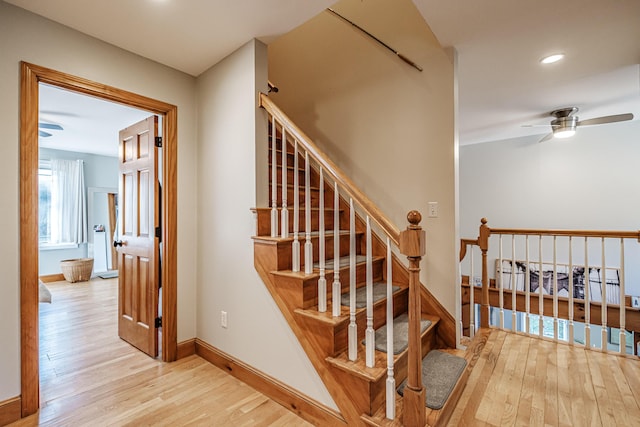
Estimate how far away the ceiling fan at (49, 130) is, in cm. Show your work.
Endpoints: (38, 129), (63, 129)
Real size: about 34.8 cm
Size in pixels = 63 - 38 = 25 px
Focal length: about 290 px
Depth = focal length * real size / size in pixels = 290 * 34.8 / 25 = 403.7 cm
